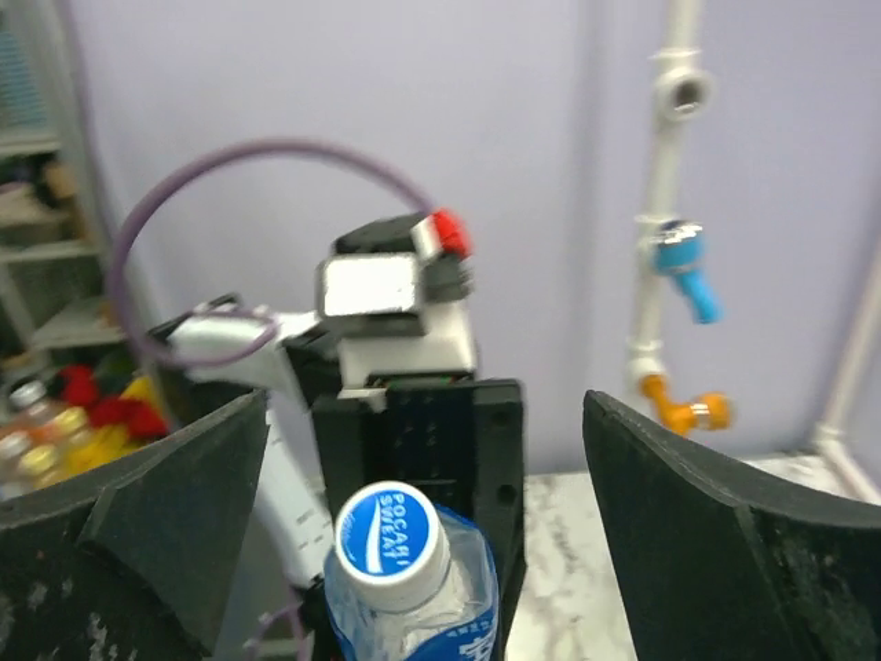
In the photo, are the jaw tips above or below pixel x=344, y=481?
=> above
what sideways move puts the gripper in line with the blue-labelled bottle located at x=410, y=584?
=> left by 0.3 centimetres
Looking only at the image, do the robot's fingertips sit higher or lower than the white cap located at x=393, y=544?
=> higher
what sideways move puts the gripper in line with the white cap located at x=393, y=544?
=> left by 0.8 centimetres
